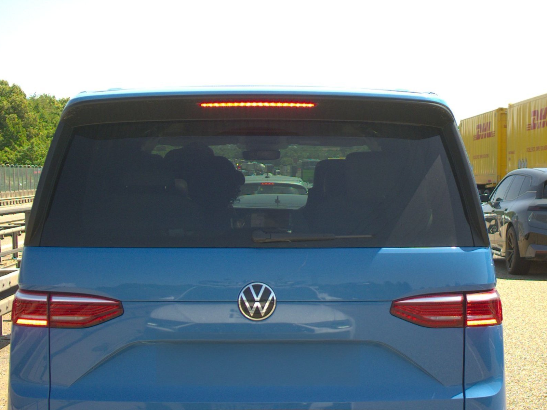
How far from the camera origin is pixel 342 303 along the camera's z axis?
13.2 feet

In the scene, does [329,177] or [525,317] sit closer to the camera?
[329,177]

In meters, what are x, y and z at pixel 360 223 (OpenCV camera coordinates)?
(0.31, 0.07, 4.22)

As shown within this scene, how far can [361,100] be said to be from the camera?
4.75 metres

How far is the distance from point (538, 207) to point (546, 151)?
58.9ft

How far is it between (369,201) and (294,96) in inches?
21.0

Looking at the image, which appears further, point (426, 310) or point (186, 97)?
point (186, 97)

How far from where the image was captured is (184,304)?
13.2 feet

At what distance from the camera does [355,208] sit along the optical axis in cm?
414

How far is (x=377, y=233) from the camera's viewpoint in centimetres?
427

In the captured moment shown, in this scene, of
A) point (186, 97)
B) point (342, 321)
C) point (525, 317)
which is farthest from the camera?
point (525, 317)

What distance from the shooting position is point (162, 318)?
4.02m

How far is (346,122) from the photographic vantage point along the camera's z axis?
409 cm

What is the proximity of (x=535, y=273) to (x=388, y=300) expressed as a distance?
45.7ft

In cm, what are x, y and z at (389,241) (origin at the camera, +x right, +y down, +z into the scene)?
(41, 12, 408)

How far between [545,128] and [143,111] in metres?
32.5

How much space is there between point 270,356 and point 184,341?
1.00 ft

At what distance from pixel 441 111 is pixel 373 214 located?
1.45 feet

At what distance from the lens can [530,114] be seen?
122ft

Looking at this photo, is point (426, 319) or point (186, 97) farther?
point (186, 97)

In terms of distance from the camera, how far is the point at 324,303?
13.2ft

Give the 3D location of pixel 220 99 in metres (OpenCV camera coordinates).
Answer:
(-0.21, -0.42, 4.68)

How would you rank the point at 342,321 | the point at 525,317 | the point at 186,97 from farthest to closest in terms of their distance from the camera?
the point at 525,317, the point at 186,97, the point at 342,321
